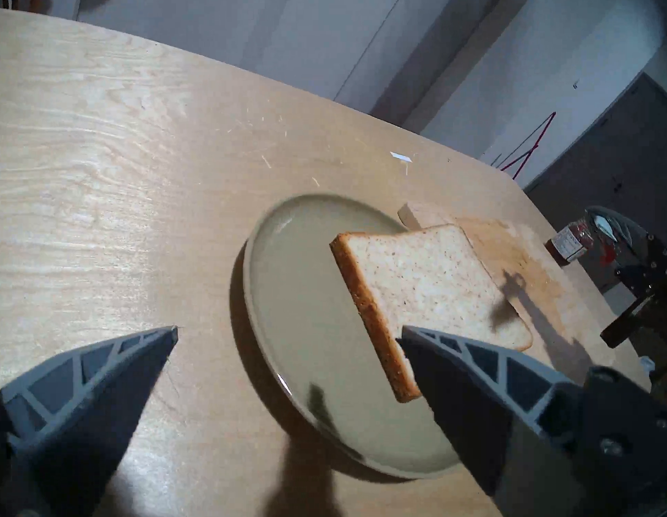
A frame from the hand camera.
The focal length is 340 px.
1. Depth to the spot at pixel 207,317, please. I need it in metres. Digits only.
0.172
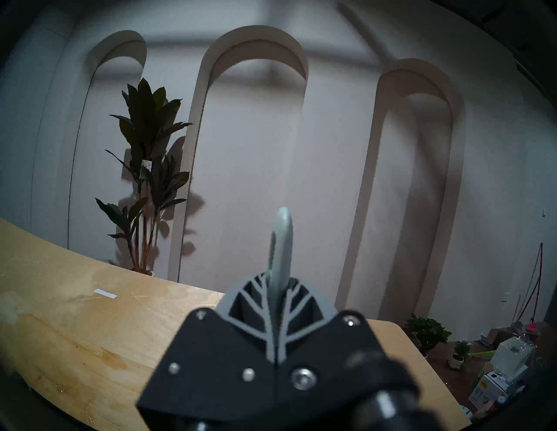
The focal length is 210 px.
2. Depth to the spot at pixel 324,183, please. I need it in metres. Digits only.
1.467
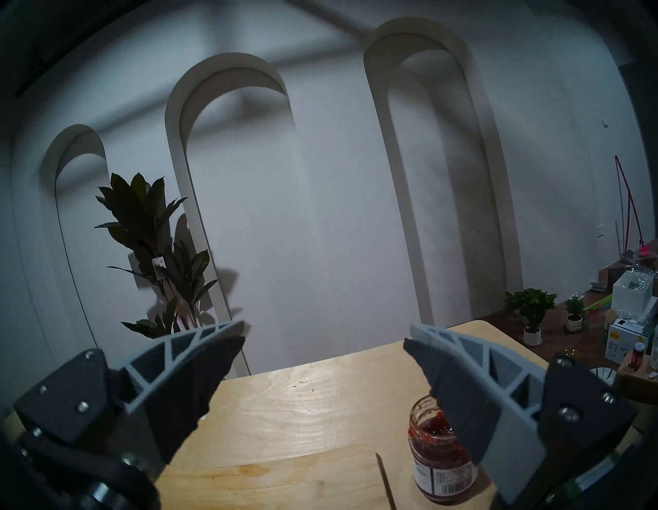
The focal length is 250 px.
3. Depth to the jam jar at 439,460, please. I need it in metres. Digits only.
0.159
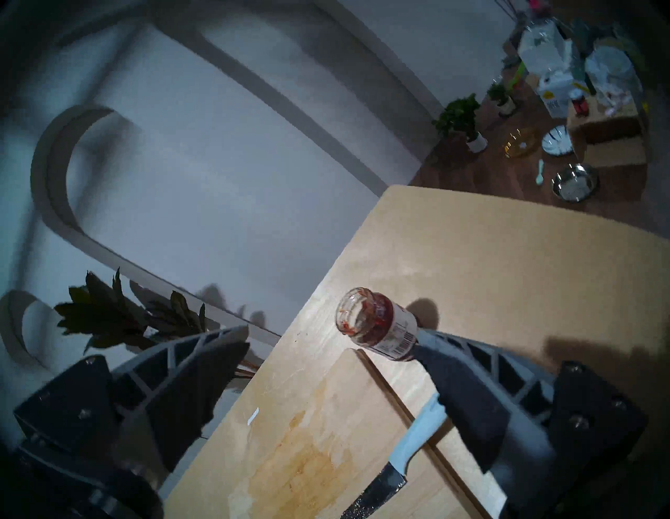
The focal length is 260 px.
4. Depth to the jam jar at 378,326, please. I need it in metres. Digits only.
0.238
